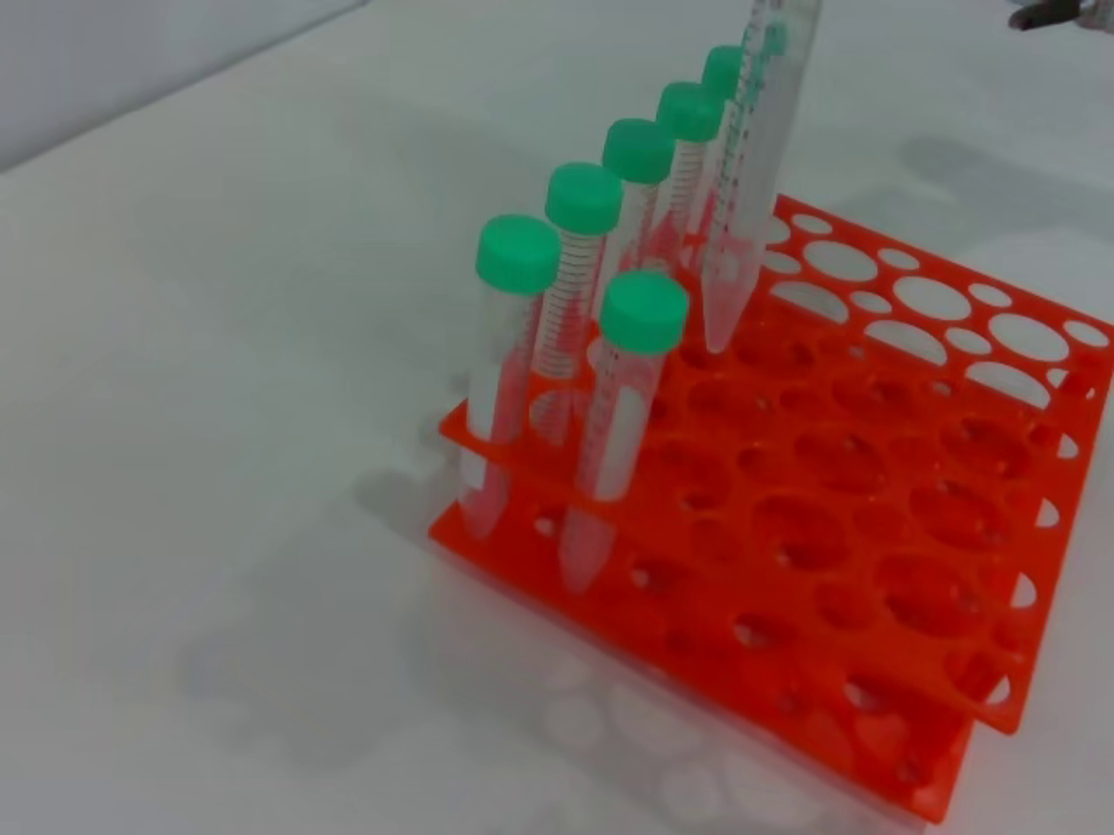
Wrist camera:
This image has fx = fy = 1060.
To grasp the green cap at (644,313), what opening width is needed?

Around 0.020 meters

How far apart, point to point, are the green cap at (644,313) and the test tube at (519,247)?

Around 0.036 meters

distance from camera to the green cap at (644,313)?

Around 0.250 meters

